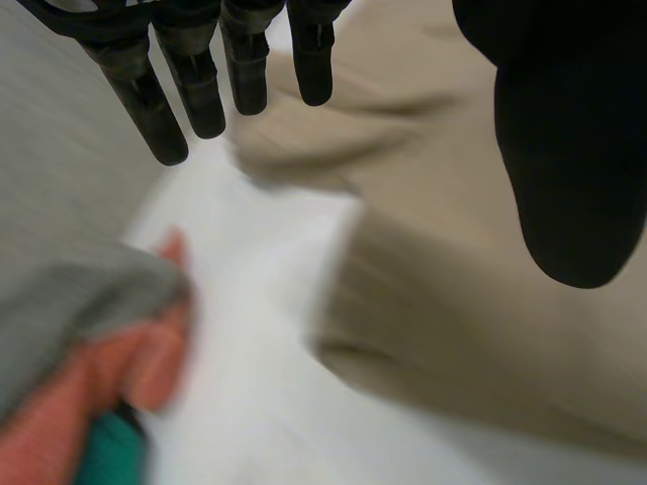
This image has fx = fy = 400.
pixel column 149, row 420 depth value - 382 millimeters
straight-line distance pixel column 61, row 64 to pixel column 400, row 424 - 720 millimeters
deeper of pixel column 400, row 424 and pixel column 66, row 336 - pixel column 66, row 336
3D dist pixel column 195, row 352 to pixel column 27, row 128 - 497 millimeters
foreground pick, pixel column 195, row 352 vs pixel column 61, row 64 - pixel column 195, row 352
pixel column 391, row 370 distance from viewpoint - 254 millimeters
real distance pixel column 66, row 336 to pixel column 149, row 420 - 112 millimeters
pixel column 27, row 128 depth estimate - 613 millimeters
